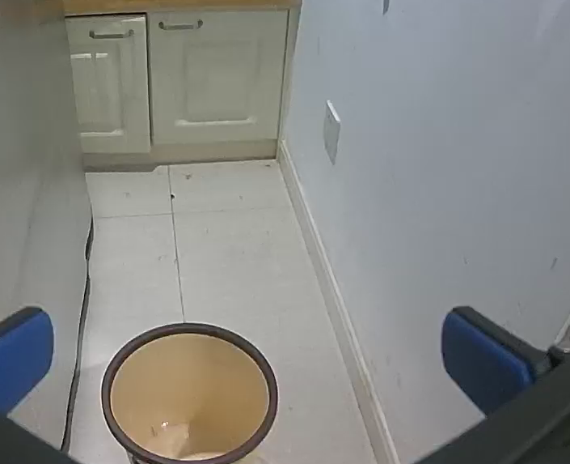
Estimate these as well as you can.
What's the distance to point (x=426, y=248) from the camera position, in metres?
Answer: about 0.839 metres
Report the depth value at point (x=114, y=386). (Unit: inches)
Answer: about 32.5 inches
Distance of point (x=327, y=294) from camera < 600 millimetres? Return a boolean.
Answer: false
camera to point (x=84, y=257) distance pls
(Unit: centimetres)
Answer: about 127.7 centimetres
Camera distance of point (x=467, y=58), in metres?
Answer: about 0.670 metres
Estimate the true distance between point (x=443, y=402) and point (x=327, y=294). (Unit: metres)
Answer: about 0.523 metres
